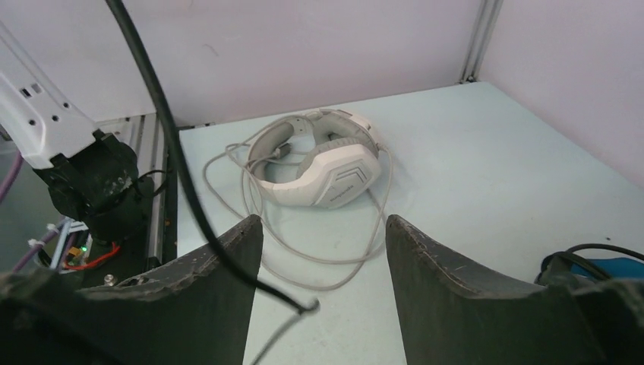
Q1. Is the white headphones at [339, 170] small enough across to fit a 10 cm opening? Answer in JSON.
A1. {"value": false}

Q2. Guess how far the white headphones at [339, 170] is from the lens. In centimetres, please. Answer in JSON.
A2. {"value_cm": 42.5}

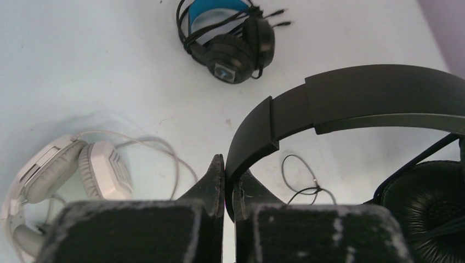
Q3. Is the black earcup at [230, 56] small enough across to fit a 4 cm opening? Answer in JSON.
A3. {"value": false}

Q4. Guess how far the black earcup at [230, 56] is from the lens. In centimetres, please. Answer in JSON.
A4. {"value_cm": 41.8}

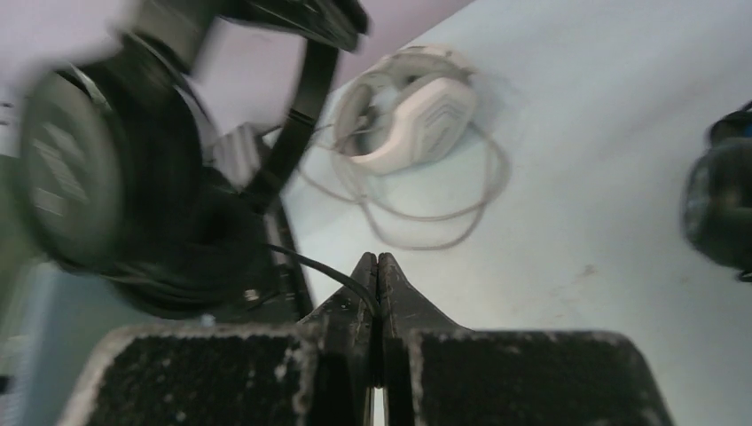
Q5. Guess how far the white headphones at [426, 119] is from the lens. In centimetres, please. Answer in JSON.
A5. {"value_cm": 43.6}

